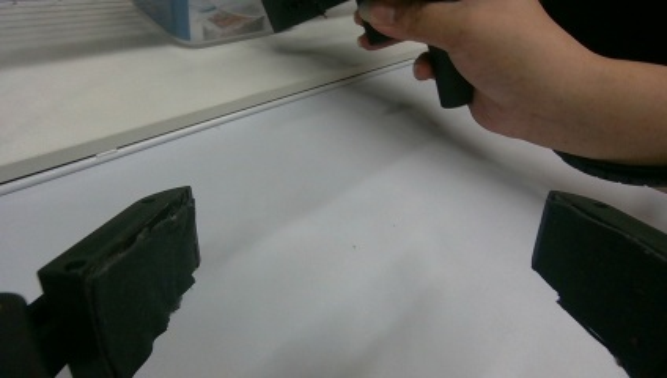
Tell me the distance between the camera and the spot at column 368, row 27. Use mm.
230
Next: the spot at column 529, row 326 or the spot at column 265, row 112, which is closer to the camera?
spot at column 529, row 326
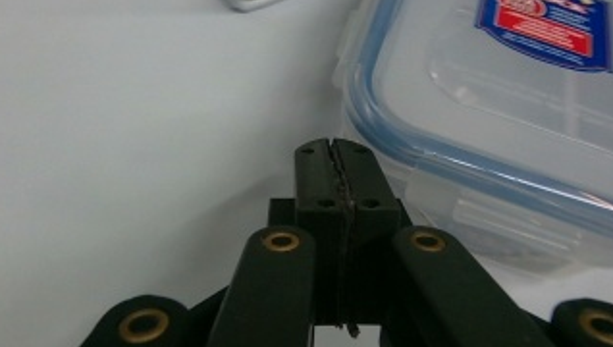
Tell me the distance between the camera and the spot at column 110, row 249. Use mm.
122
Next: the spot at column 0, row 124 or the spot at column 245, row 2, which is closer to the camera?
spot at column 0, row 124
